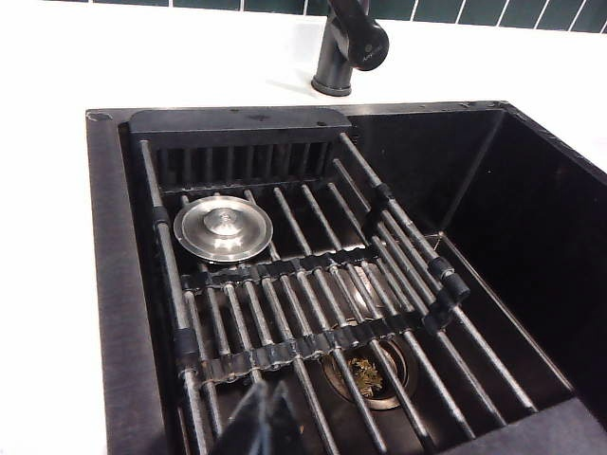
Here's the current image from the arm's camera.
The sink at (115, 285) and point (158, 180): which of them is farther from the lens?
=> point (158, 180)
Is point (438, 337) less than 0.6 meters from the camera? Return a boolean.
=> true
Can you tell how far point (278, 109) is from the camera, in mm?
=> about 436 millimeters
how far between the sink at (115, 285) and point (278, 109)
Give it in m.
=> about 0.255 meters
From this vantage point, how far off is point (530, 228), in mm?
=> about 526 millimeters
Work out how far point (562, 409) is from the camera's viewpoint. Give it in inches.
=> about 9.3 inches
